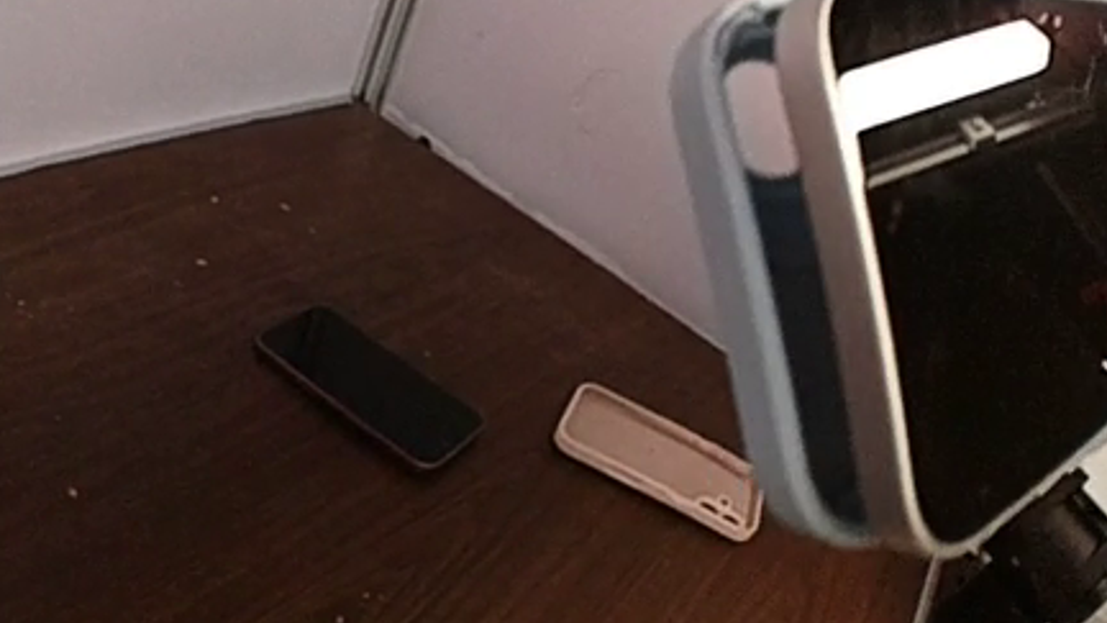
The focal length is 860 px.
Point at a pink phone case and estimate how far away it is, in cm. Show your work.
Position in the image: (613, 434)
Edges: (567, 411), (758, 510)
Span in pixels = √((758 − 567)² + (510 − 411)²) = 215 px
Actual span ≈ 15.2 cm
Distance = focal length × actual span ÷ span in pixels = 860 × 15.2 ÷ 215 = 60.8 cm
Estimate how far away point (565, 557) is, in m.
0.49
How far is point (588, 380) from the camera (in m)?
0.64
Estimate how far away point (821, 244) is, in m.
0.09
